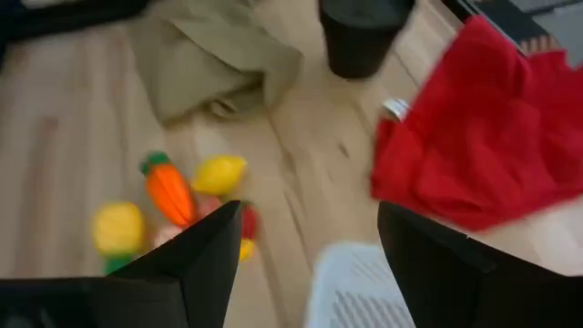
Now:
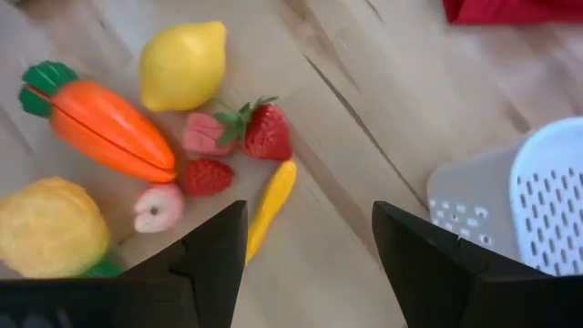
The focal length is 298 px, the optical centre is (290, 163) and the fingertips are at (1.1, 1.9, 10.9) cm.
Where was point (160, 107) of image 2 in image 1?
[199, 189]
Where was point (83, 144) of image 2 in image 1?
[156, 194]
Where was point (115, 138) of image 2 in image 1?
[171, 195]
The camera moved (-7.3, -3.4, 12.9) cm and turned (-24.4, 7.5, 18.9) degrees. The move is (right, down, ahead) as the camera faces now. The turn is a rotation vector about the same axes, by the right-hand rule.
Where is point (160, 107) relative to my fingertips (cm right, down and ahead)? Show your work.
Match in image 1: (199, 189)
Lens distortion: small
Without the rotation = (199, 189) rotated by (24.4, -7.5, -18.9) degrees = (143, 97)
Parallax in x = 143 - 160 = -17 px
Pixels from centre = 143 - 290 = -147 px
Depth = (focal length × move right - pixels from centre × move ahead) / parallax = (298 × (-7.3) - (-147) × 12.9) / (-17) = (-2175.4 - (-1896.3)) / (-17) = -279.1 / (-17) = 16.4 cm
Right of the camera = (x - centre x) × depth / focal length = (160 - 290) × 16.4 / 298 = -7.2 cm
Down from the camera = (y - centre y) × depth / focal length = (107 - 163) × 16.4 / 298 = -3.1 cm
From the fingertips = (right, down, depth) - fingertips = (-7.2, -3.1, 16.4) - (1.1, 1.9, 10.9) = (-8.3, -5.0, 5.5) cm
Between the fingers? no
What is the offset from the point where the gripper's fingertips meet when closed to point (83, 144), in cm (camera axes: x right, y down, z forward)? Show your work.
Match in image 1: (156, 194)
Lens distortion: small
Without the rotation = (156, 194) rotated by (24.4, -7.5, -18.9) degrees = (101, 117)
Parallax in y = 117 - 144 = -27 px
Pixels from centre = 117 - 163 = -46 px
Depth = (focal length × move down - pixels from centre × move ahead) / parallax = (298 × (-3.4) - (-46) × 12.9) / (-27) = (-1013.2 - (-593.4)) / (-27) = -419.8 / (-27) = 15.5 cm
Right of the camera = (x - centre x) × depth / focal length = (83 - 290) × 15.5 / 298 = -10.8 cm
Down from the camera = (y - centre y) × depth / focal length = (144 - 163) × 15.5 / 298 = -1.0 cm
From the fingertips = (right, down, depth) - fingertips = (-10.8, -1.0, 15.5) - (1.1, 1.9, 10.9) = (-11.9, -2.9, 4.6) cm
Between the fingers? no
